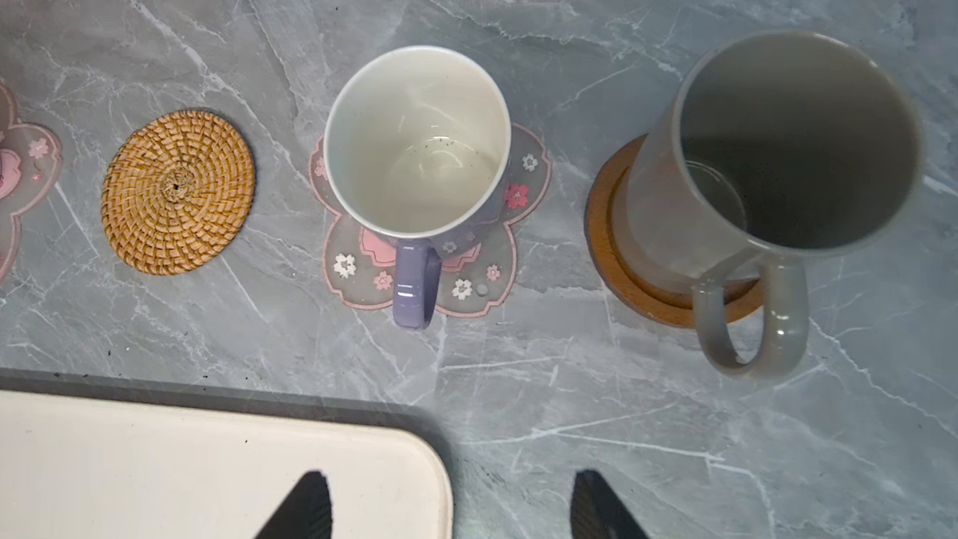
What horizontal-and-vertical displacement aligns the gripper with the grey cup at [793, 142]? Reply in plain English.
Jog 156 millimetres to the right and 22 millimetres up.
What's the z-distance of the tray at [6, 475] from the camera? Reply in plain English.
Approximately 290 millimetres.
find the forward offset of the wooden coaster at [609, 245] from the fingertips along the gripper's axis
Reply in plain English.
Looks like 174 millimetres.
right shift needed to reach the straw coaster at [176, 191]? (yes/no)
No.
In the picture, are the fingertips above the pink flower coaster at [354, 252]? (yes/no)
No.
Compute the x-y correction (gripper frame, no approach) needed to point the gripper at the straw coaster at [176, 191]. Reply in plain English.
Aligning the claw with the straw coaster at [176, 191] in the gripper's own frame takes 178 millimetres to the left and 39 millimetres down.
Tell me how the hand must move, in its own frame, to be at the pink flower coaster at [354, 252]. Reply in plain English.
In the gripper frame, the offset from the fingertips to the pink flower coaster at [354, 252] is 56 millimetres to the left, 62 millimetres down and 197 millimetres forward.
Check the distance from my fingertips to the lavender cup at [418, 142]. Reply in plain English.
225 millimetres in a straight line.
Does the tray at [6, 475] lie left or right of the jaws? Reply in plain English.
The tray at [6, 475]? left.
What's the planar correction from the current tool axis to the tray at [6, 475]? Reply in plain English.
To center the tray at [6, 475] on the tool axis, the gripper moves 266 millimetres to the left and 172 millimetres down.
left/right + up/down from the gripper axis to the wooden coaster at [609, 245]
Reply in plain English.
The in-plane displacement from the gripper axis to the wooden coaster at [609, 245] amounts to 93 millimetres to the right and 45 millimetres down.
